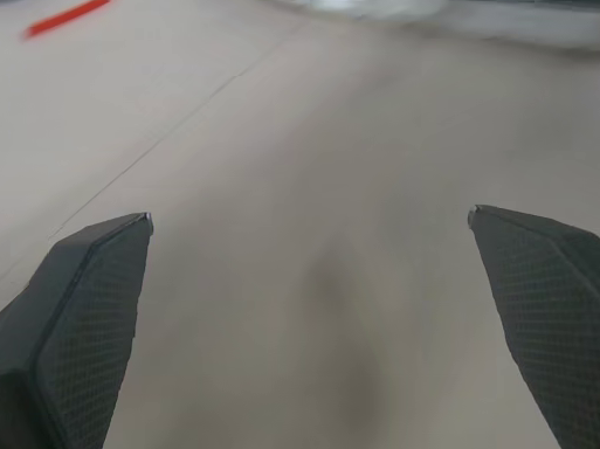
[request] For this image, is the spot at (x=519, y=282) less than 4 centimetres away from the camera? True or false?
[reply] False.
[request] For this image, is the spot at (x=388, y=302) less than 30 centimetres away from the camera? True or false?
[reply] True.
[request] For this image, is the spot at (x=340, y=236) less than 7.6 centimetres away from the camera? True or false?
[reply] False.
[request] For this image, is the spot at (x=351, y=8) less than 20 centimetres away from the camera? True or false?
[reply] False.
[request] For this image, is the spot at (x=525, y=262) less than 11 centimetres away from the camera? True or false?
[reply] True.
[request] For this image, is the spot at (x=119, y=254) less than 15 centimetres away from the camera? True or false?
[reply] True.
